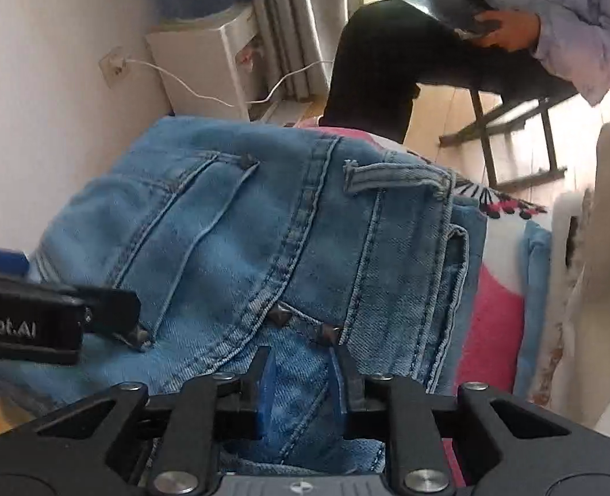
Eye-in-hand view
How far is the point at column 377, row 125 from where the picture was taken, in centimeters? 67.5 centimetres.
Which one is more in the foreground, the point at column 320, row 237 or the point at column 200, row 428? The point at column 200, row 428.
Find the depth of the point at column 48, row 376. (Unit: centimeters) 14.0 centimetres.
